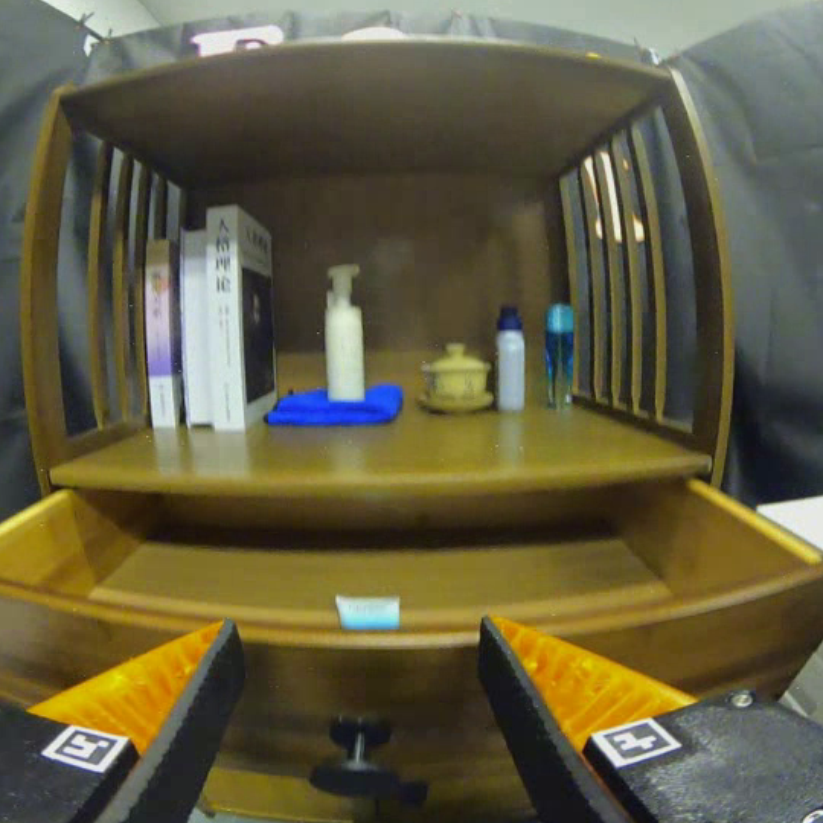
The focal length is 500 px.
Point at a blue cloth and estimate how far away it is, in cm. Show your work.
Pixel: (304, 407)
Opposite edges: (269, 412), (402, 402)
Span in pixels = sqrt((402 - 269)^2 + (412 - 402)^2) = 133 px
Actual span: about 14.3 cm
Distance from the camera = focal length * actual span / span in pixels = 500 * 14.3 / 133 = 53.8 cm
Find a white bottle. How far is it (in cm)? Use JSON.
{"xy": [345, 316], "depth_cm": 55.2}
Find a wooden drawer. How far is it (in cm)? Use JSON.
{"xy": [650, 570], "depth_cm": 34.6}
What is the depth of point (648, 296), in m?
0.397
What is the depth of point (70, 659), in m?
0.155
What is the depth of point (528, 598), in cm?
33.7
